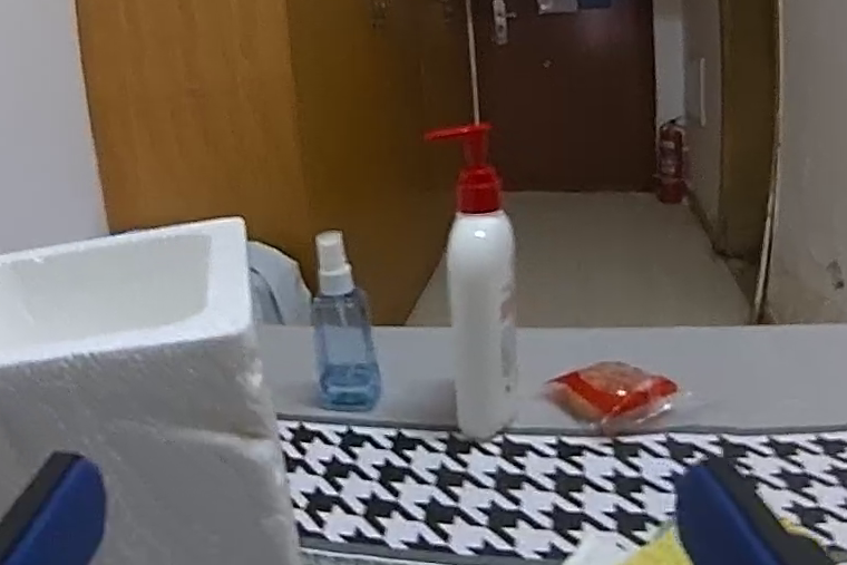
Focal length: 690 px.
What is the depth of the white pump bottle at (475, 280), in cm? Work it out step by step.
Actual size ≈ 4.2 cm
Endpoints: (447, 283), (515, 276)
Size in the image = √((515 − 447)² + (283 − 276)²) = 68 px
Depth = focal length × actual size ÷ size in the image = 690 × 4.2 ÷ 68 = 42.6 cm
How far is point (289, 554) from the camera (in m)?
0.287
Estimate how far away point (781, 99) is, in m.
1.809
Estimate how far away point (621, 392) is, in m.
0.430
